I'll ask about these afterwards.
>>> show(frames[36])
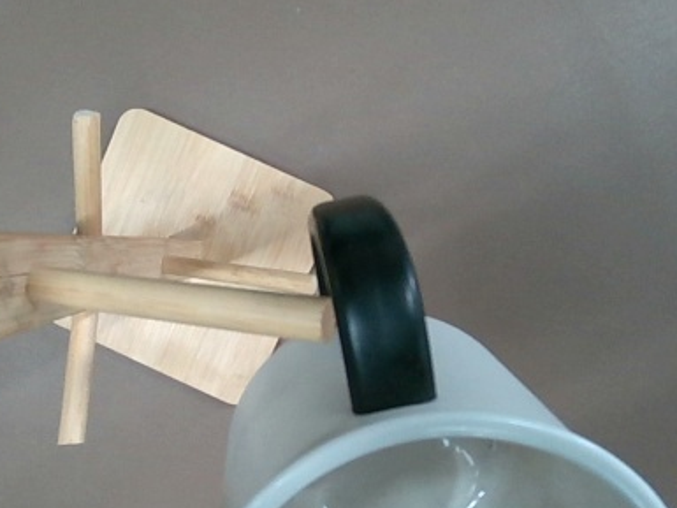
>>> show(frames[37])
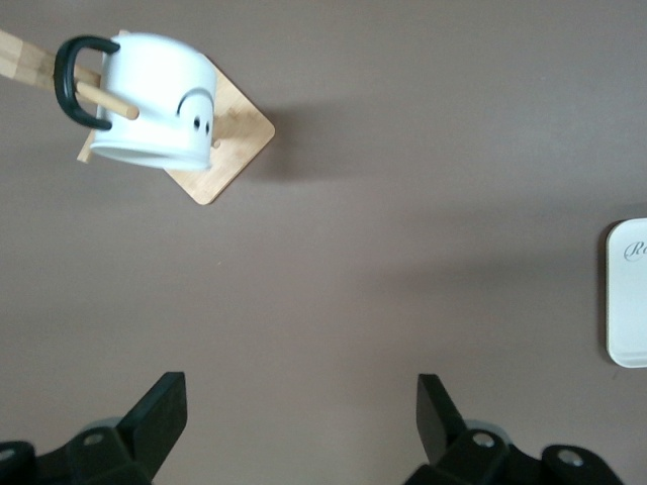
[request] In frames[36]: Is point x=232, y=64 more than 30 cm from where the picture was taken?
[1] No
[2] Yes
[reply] 2
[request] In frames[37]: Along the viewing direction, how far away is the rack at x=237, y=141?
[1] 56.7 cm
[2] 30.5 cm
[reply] 1
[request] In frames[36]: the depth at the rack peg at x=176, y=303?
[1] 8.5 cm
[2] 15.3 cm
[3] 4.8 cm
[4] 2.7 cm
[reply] 2
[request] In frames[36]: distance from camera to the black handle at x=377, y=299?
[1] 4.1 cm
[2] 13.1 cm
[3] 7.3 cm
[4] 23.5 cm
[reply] 2
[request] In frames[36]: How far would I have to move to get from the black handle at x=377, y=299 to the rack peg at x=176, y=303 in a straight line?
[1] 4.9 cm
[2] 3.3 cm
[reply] 1
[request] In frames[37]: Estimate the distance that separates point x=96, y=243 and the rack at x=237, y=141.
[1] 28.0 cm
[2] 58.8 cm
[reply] 1
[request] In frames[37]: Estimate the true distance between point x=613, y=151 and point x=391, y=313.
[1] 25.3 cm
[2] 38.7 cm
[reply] 2
